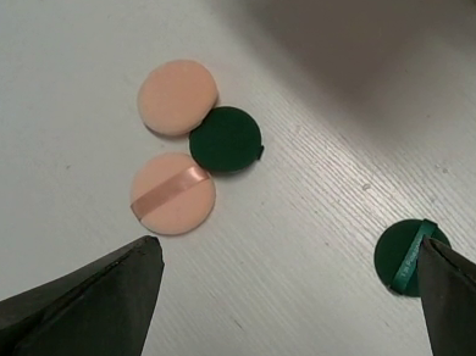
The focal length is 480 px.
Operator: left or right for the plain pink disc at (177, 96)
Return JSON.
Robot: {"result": "left"}
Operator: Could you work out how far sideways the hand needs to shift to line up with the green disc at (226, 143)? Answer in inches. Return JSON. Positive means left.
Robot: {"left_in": 2.1}
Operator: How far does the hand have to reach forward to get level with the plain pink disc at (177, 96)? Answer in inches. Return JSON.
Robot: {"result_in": 7.6}
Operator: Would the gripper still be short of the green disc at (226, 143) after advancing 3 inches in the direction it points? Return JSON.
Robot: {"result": true}
